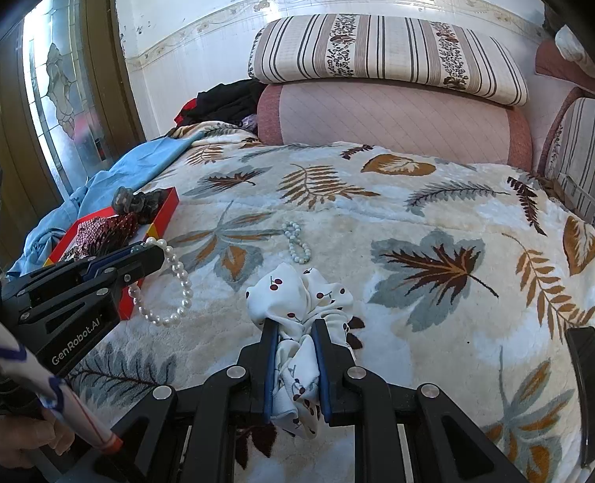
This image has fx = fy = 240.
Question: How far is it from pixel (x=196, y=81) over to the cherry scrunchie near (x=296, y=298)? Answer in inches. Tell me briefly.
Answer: roughly 47.6 inches

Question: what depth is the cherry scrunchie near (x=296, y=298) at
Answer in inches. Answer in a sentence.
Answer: It's about 4.4 inches away.

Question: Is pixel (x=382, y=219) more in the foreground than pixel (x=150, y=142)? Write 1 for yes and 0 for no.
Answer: 1

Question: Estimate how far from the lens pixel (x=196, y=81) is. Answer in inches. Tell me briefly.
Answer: Maybe 35.1 inches.

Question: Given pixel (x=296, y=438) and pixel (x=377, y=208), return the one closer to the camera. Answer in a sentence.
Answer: It looks like pixel (x=296, y=438) is nearer.

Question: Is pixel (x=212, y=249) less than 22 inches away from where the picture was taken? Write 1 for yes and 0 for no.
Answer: 1

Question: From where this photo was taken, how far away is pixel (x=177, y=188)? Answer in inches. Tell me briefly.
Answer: Looks like 17.8 inches.

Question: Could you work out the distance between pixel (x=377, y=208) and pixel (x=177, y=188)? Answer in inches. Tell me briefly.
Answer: 15.3 inches or so.

